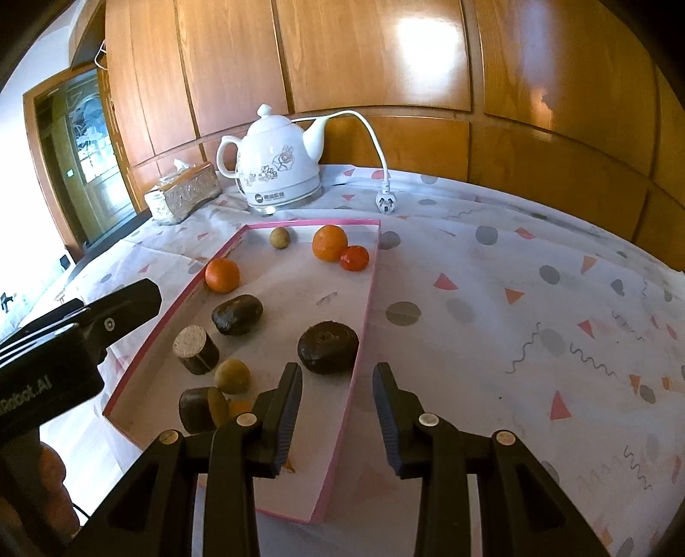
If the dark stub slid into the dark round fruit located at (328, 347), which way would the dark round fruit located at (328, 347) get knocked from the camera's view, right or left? Right.
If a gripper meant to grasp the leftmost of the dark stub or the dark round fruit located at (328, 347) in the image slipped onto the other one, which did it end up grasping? The dark round fruit.
